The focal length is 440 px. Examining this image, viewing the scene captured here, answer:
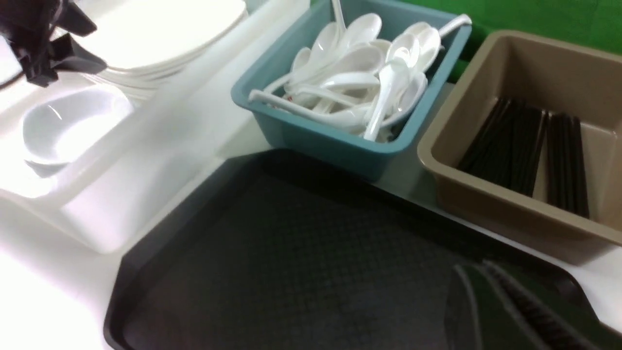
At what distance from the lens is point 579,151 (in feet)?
1.90

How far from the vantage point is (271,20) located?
22.96 inches

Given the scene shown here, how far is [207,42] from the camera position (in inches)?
25.13

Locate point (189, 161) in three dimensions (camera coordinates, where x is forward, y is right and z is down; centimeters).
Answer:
(54.9, -16.2, -2.7)

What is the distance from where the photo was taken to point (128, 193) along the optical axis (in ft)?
1.53

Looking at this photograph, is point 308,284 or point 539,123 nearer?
point 308,284

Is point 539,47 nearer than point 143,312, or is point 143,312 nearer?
point 143,312

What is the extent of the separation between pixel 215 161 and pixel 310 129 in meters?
0.16

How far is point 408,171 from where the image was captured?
584mm

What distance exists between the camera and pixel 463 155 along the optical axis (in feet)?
1.91

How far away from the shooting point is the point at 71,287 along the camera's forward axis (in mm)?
465

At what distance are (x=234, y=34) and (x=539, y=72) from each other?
0.42m

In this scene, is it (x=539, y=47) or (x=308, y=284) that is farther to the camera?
(x=539, y=47)

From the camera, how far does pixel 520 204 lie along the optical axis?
42.4cm

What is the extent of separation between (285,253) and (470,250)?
20.8 cm

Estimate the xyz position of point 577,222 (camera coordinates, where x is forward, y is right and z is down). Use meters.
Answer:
(0.407, 0.236, 0.037)

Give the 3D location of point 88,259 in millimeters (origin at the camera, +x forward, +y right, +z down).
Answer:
(488, -255, 84)

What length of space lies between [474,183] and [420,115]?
10.6 cm

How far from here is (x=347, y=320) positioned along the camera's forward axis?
0.44m

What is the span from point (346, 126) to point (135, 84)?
1.000 ft
